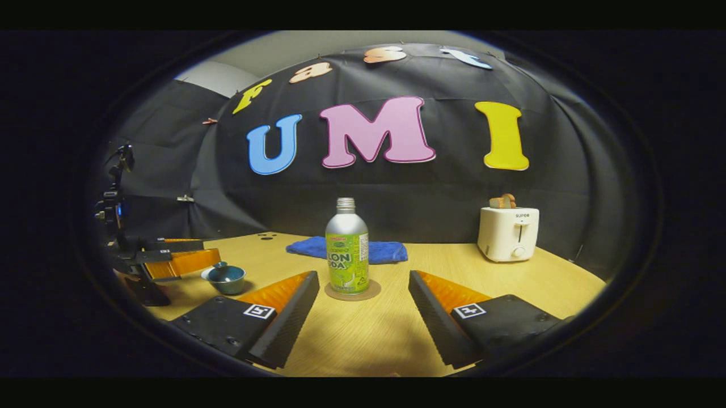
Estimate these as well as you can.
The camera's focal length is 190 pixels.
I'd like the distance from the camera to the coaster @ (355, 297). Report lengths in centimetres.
26.5
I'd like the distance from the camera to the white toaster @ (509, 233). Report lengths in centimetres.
32.4
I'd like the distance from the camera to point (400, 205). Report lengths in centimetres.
56.0
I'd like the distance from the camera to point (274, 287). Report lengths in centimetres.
11.0
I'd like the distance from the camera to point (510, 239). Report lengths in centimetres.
32.3
